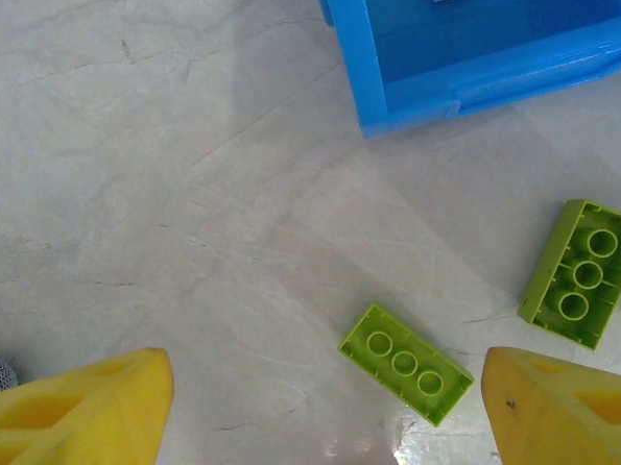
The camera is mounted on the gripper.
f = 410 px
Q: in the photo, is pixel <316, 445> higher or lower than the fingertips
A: lower
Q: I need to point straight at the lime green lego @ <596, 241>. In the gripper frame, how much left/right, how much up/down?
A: 130 mm to the right, then 24 mm down
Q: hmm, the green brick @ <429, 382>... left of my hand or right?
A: right
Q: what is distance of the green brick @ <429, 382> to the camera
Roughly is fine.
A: ~208 mm
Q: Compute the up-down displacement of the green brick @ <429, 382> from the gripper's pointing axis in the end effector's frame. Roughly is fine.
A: 95 mm down
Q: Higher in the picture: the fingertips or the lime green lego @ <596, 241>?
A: the lime green lego @ <596, 241>
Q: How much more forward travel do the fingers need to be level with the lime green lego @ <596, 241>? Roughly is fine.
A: ~101 mm
